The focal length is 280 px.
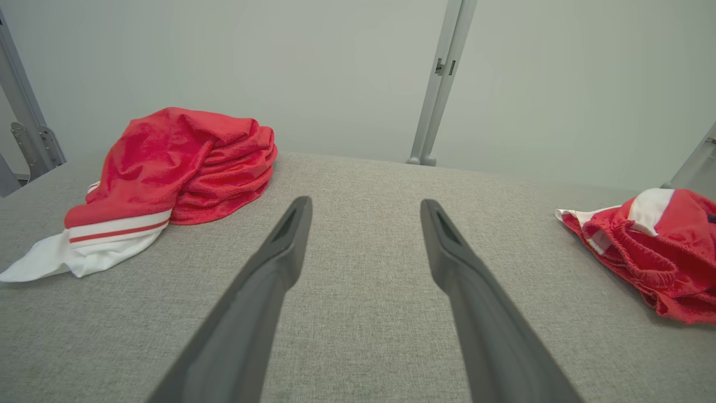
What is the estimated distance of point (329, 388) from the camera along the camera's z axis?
16.2cm

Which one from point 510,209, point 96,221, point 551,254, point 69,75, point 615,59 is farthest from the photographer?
point 615,59

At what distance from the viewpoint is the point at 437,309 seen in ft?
0.697

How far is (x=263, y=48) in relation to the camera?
23.32 inches

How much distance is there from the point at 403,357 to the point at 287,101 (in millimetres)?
613

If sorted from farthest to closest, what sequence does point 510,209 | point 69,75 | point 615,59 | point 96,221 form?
point 615,59
point 69,75
point 510,209
point 96,221

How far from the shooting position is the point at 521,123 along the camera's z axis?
748mm

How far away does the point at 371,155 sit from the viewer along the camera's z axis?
0.750 m

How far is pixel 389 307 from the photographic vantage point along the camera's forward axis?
209 millimetres

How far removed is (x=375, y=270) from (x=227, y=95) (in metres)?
0.593

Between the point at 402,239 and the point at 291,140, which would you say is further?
the point at 291,140

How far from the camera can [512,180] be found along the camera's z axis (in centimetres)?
44.3

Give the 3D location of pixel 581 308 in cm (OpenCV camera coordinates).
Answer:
(19.4, 10.0, 23.0)

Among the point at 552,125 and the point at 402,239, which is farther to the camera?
the point at 552,125

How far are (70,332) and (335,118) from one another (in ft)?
1.993

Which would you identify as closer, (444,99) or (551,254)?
(551,254)

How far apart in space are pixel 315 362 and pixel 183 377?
5.69 inches

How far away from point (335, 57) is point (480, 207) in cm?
47.0

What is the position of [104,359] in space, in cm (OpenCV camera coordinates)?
(-15.4, 10.2, 15.6)

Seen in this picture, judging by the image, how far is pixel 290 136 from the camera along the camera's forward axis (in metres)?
0.703

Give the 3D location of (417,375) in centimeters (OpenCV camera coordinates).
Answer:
(3.8, 11.8, 17.3)

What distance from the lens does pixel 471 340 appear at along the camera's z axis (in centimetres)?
6.3

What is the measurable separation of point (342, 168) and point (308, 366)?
26.9 cm
